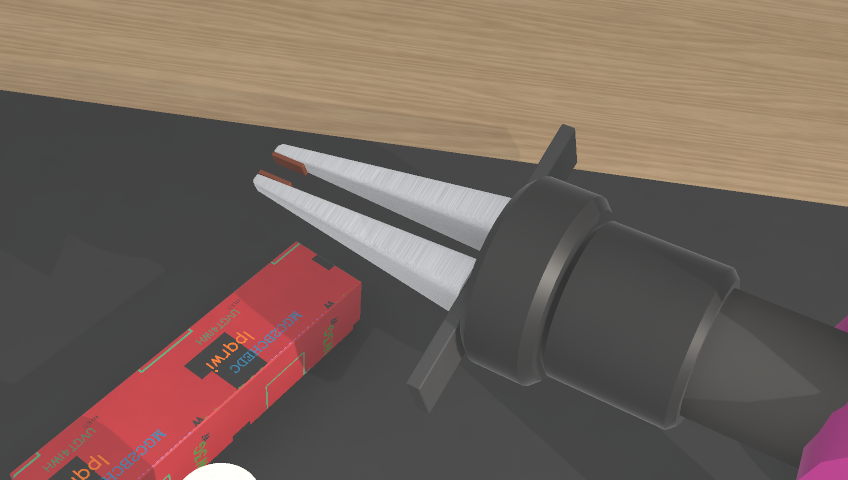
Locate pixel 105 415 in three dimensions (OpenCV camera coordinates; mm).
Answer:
(-155, 85, 512)

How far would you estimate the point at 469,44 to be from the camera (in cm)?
210.4

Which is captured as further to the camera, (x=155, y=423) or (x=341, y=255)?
(x=341, y=255)

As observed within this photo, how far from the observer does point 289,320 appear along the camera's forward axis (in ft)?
1.843

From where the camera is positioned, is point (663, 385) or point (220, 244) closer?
point (663, 385)

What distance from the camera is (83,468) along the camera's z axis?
49.2 cm

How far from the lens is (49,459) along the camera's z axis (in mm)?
494

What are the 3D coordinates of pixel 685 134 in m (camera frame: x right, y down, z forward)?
(0.485, -0.196, 1.954)

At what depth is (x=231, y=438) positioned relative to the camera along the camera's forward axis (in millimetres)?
547

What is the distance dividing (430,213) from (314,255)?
0.195m

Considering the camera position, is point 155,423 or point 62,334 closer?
point 155,423

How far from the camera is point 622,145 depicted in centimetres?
191.9

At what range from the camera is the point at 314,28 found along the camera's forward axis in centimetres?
210.5

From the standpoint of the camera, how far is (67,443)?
0.500 meters

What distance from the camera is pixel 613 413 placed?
58.0 centimetres

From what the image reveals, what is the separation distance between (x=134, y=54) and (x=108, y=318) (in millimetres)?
1506

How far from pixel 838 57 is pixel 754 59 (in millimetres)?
183

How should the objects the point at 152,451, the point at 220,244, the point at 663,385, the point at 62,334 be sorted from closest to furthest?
the point at 663,385, the point at 152,451, the point at 62,334, the point at 220,244

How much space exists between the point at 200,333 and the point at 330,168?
0.537ft

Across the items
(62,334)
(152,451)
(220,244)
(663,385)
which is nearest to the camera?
(663,385)

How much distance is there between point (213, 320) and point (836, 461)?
33.8 cm

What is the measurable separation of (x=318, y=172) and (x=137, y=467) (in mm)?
172

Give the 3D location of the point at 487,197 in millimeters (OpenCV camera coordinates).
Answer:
(24, -16, 404)
